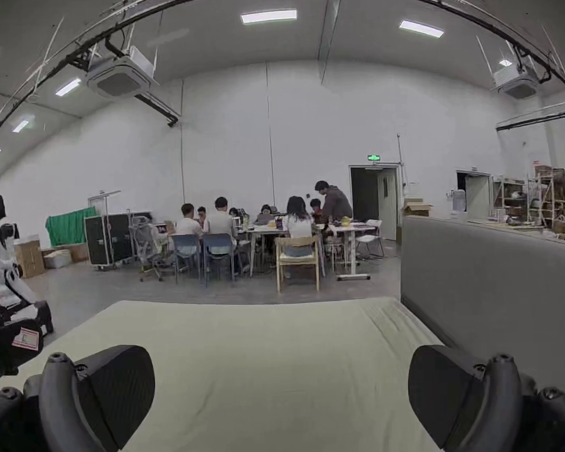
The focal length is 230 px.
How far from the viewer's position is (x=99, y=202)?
6194 millimetres

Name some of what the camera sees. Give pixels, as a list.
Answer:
- grey padded panel (520,287)

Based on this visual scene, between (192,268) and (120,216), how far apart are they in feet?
8.117

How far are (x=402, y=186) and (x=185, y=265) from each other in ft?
19.490

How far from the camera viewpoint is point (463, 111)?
5606 mm

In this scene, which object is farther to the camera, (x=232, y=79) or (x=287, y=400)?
(x=232, y=79)

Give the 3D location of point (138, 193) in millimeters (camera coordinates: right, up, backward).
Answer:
(-4422, 1058, -6118)

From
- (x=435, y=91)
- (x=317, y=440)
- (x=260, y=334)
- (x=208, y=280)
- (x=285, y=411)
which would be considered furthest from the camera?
(x=435, y=91)

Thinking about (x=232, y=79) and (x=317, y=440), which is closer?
(x=317, y=440)

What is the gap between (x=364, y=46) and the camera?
15.848 feet

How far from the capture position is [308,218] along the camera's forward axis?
295.9 cm

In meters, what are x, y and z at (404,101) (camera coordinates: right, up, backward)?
(3.666, 3.828, -5.690)

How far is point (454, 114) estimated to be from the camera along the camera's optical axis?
18.501ft

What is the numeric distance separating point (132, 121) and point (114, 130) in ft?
2.561

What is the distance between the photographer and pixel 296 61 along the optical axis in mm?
5693

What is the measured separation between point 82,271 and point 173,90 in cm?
580.9

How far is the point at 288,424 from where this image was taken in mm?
477

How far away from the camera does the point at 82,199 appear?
6.177 m
